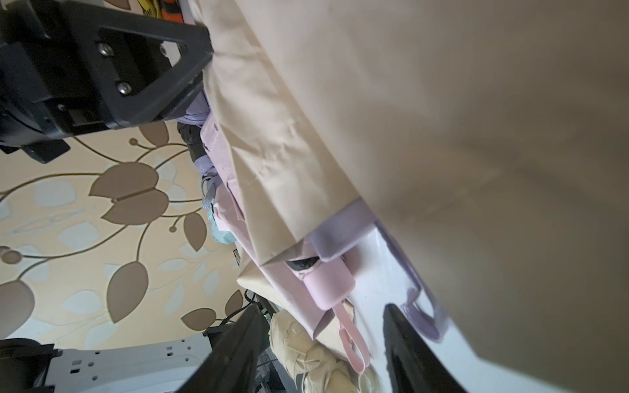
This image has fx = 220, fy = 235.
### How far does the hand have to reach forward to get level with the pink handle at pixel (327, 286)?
Around 3.6 cm forward.

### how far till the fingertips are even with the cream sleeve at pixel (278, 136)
2.9 cm from the fingertips.

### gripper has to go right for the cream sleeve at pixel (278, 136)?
no

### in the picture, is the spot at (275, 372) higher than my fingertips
No.

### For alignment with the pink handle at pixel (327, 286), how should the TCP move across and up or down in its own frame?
It's 0.4 cm right and 2.2 cm down in the gripper's frame.

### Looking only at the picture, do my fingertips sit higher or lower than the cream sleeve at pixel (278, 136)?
The fingertips are lower in the picture.

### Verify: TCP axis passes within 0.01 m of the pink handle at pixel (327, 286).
no

